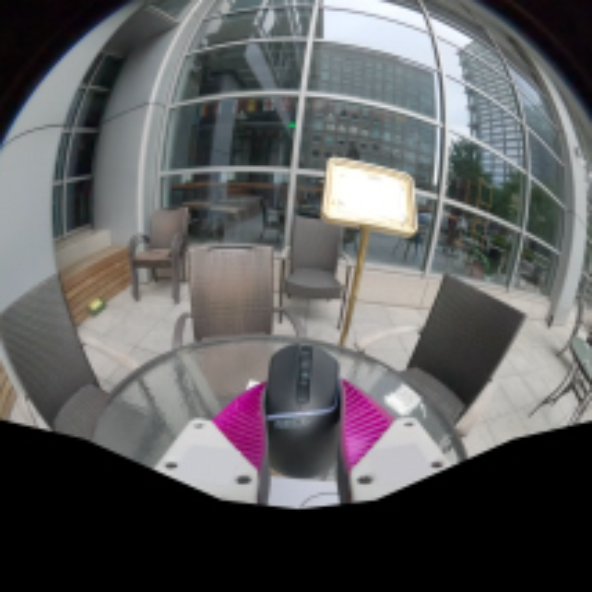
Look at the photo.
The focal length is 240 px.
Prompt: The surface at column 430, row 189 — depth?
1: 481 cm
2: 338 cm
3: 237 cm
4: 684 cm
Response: 3

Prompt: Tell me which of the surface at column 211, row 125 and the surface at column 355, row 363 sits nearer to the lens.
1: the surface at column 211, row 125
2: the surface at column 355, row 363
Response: 2

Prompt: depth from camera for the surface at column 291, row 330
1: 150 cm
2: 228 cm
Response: 2

